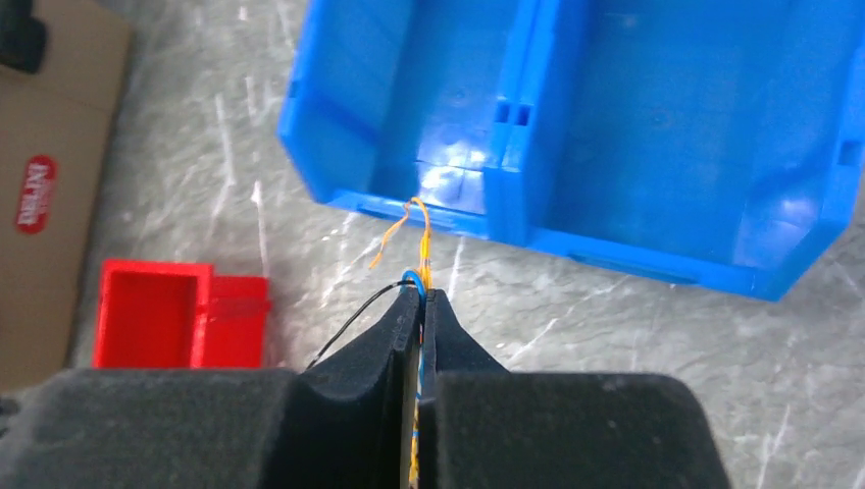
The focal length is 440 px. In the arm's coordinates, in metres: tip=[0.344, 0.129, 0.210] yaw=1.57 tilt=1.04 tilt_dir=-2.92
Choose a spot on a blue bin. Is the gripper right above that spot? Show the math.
Blue bin: pixel (622, 134)
Spot straight below the gripper: (527, 298)
Offset right in the picture ~ 0.073 m
Offset up in the picture ~ 0.117 m
Picture right, in the arm's axes = (cos(yaw), sin(yaw)) = (cos(1.57), sin(1.57)) = (0.001, 1.000)
Picture up, in the arm's axes = (-sin(yaw), cos(yaw)) = (-1.000, 0.001)
Move = offset right * picture right + offset up * picture up = 0.073 * (0.001, 1.000) + 0.117 * (-1.000, 0.001) = (-0.117, 0.073) m
Target = tip + move = (0.344, 0.129) + (-0.117, 0.073) = (0.227, 0.202) m
Distance to move = sqrt((-0.117)**2 + 0.073**2) = 0.138 m
Lined up (within 0.02 m)? 0.138 >= 0.02, so no
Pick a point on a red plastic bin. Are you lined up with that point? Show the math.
Red plastic bin: pixel (182, 315)
Spot straight below the gripper: (527, 298)
Offset right in the picture ~ -0.329 m
Offset up in the picture ~ -0.016 m
Picture right, in the arm's axes = (cos(yaw), sin(yaw)) = (cos(1.57), sin(1.57)) = (0.001, 1.000)
Picture up, in the arm's axes = (-sin(yaw), cos(yaw)) = (-1.000, 0.001)
Move = offset right * picture right + offset up * picture up = -0.329 * (0.001, 1.000) + (-0.016) * (-1.000, 0.001) = (0.016, -0.329) m
Target = tip + move = (0.344, 0.129) + (0.016, -0.329) = (0.360, -0.200) m
Distance to move = sqrt(0.016**2 + (-0.329)**2) = 0.329 m
Lined up (within 0.02 m)? 0.329 >= 0.02, so no
